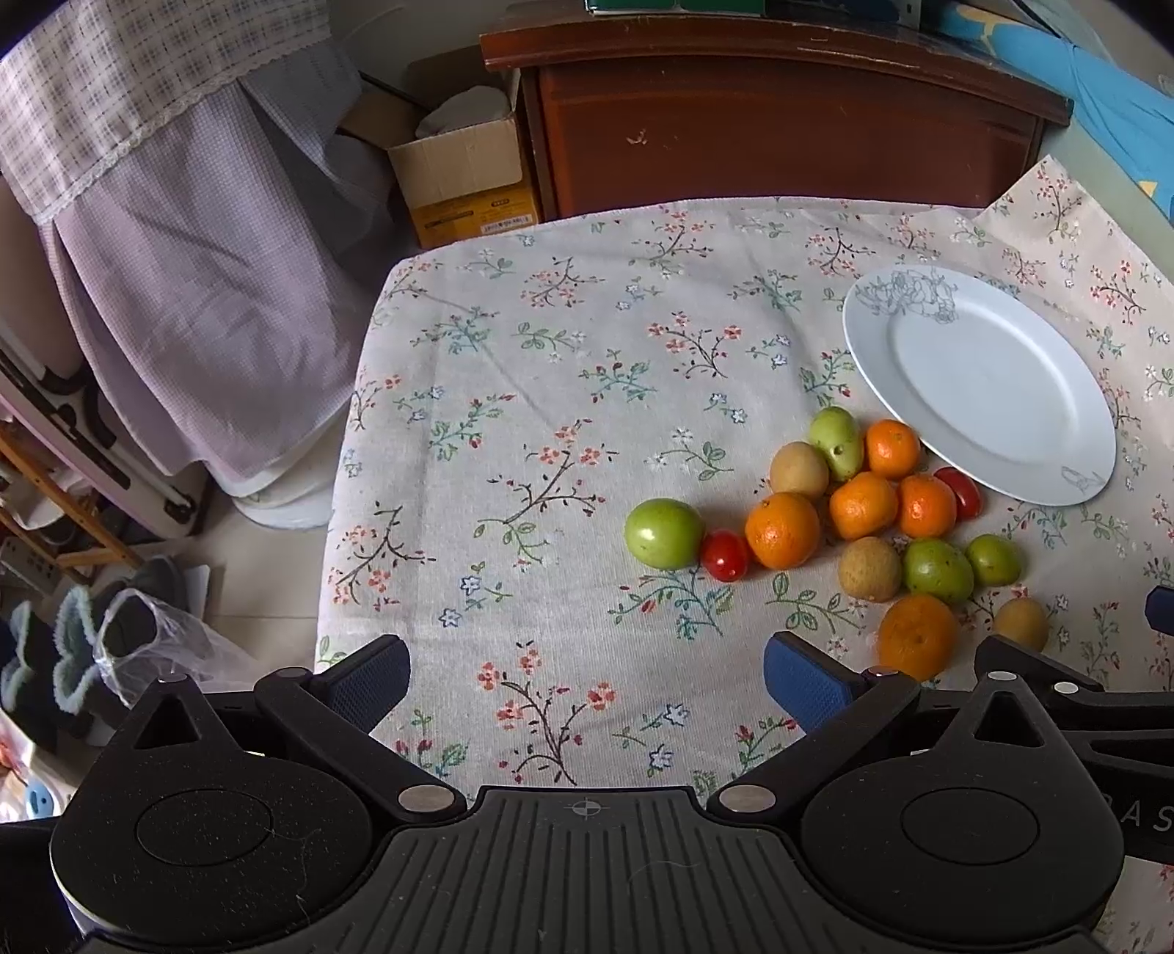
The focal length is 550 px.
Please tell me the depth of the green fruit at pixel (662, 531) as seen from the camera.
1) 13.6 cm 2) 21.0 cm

2

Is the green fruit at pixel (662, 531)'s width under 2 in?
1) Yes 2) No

1

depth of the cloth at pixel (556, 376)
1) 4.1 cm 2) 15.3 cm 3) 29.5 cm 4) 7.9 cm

3

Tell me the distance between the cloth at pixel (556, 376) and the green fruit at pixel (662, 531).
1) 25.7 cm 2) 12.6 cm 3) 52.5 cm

2

